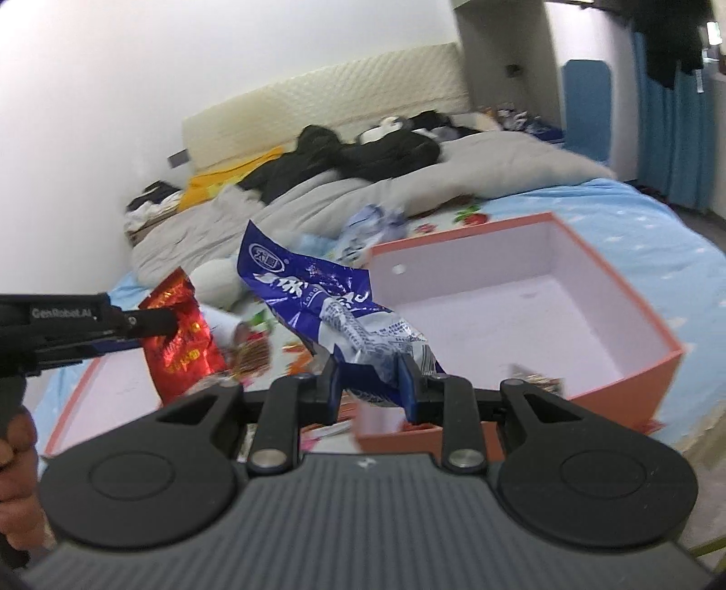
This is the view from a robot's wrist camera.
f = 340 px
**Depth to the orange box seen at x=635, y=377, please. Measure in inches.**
7.7

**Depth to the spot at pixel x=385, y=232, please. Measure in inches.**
27.3

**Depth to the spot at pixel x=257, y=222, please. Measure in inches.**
34.7

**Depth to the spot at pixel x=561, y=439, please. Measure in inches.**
2.2

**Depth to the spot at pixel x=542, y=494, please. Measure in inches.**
1.7

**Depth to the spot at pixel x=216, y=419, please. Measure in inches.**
2.7

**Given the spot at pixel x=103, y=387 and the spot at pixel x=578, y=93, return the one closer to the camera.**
spot at pixel x=103, y=387

